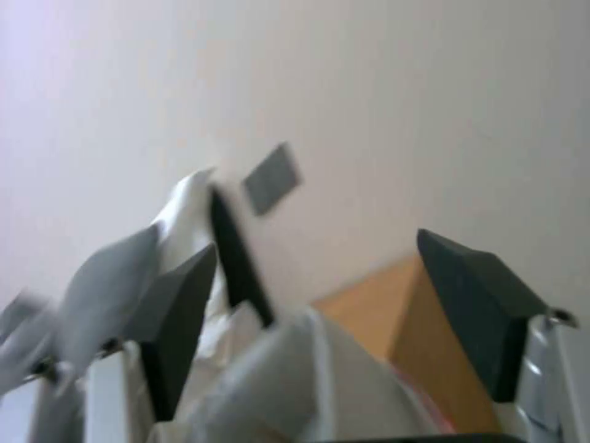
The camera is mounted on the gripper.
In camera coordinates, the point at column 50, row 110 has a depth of 130.4 cm.
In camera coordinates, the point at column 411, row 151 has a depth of 64.5 cm.
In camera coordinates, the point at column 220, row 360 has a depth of 72.3 cm.
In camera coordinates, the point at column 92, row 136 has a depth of 119.5 cm.
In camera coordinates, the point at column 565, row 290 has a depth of 56.9 cm.
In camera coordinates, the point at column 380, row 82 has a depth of 64.2 cm.
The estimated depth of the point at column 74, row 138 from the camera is 126.7 cm.
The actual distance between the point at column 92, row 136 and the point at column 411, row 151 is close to 121.4 cm.
